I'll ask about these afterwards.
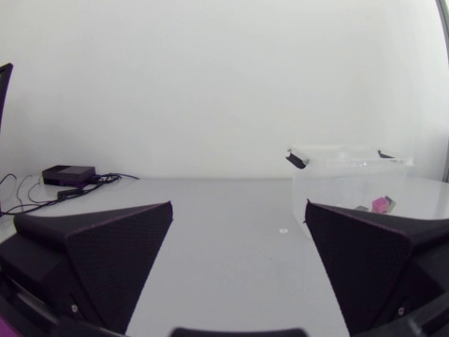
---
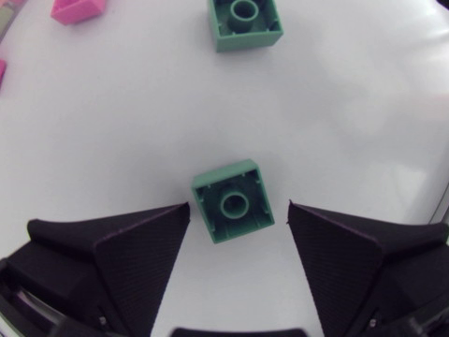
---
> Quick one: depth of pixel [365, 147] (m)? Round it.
0.12m.
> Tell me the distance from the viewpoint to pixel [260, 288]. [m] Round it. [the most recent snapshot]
0.13m.
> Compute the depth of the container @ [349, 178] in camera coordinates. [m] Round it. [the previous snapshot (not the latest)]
0.36m.
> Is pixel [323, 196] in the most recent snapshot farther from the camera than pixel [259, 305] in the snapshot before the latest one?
No.
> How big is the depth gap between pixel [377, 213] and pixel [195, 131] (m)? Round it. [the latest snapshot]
0.02m.
